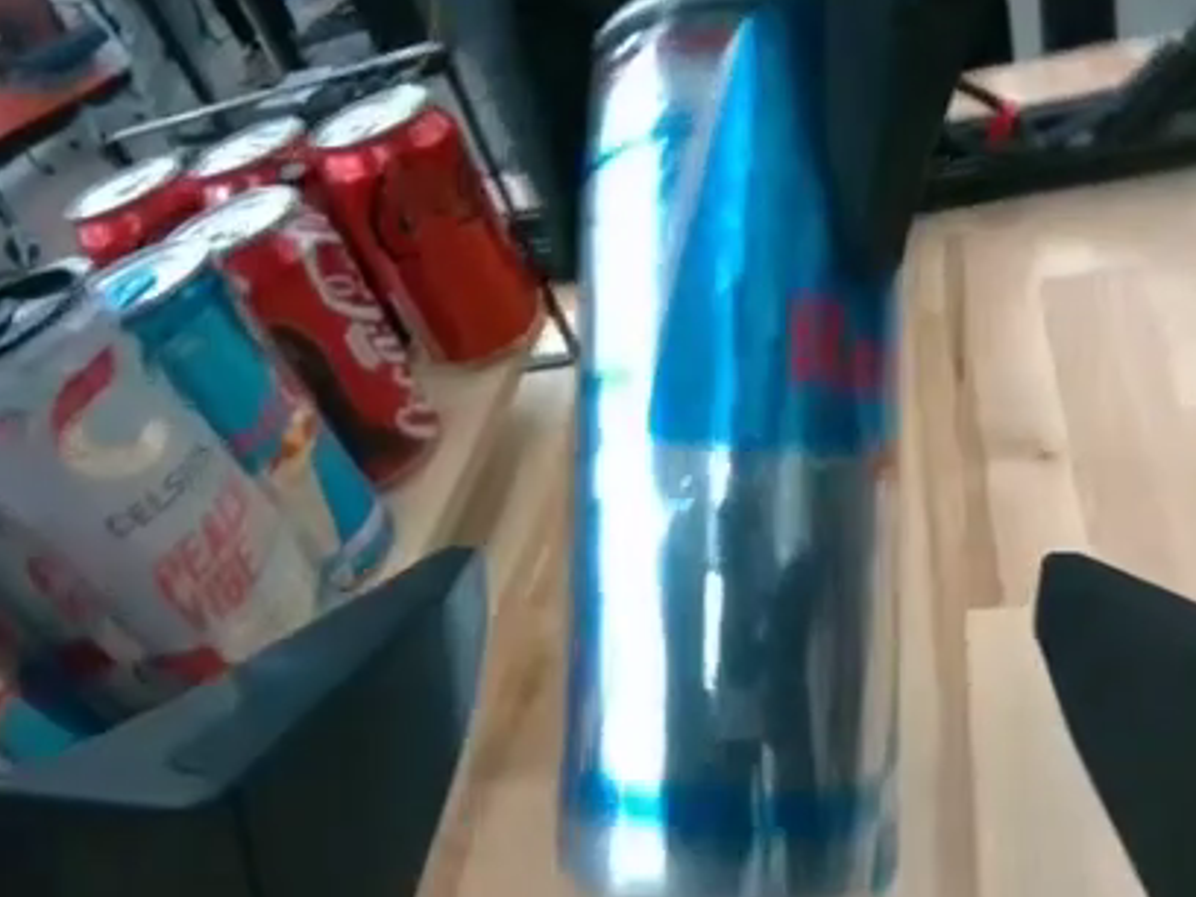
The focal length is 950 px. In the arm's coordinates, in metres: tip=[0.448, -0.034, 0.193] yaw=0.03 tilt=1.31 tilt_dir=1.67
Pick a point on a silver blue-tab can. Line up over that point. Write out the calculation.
Silver blue-tab can: pixel (731, 737)
Spot straight below the gripper: (810, 738)
Offset right in the image ≈ -0.010 m
Offset up in the image ≈ 0.000 m
Image right, in the arm's axes = (cos(yaw), sin(yaw)) = (cos(0.03), sin(0.03)) = (1.000, 0.030)
Image up, in the arm's axes = (-sin(yaw), cos(yaw)) = (-0.030, 1.000)
Move = offset right · image right + offset up · image up = -0.010 · (1.000, 0.030) + 0.000 · (-0.030, 1.000) = (-0.010, 0.000) m
Goal = tip + move = (0.448, -0.034) + (-0.010, 0.000) = (0.438, -0.034) m
Length of the move = √((-0.010)² + 0.000²) = 0.010 m
Lined up to begin with (within 0.02 m)? 0.010 < 0.02, so yes
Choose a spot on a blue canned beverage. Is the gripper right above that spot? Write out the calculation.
Blue canned beverage: pixel (162, 285)
Spot straight below the gripper: (810, 738)
Offset right in the image ≈ -0.183 m
Offset up in the image ≈ 0.192 m
Image right, in the arm's axes = (cos(yaw), sin(yaw)) = (cos(0.03), sin(0.03)) = (1.000, 0.030)
Image up, in the arm's axes = (-sin(yaw), cos(yaw)) = (-0.030, 1.000)
Move = offset right · image right + offset up · image up = -0.183 · (1.000, 0.030) + 0.192 · (-0.030, 1.000) = (-0.189, 0.187) m
Goal = tip + move = (0.448, -0.034) + (-0.189, 0.187) = (0.259, 0.153) m
Length of the move = √((-0.189)² + 0.187²) = 0.266 m
Lined up (within 0.02 m)? 0.266 ≥ 0.02, so no
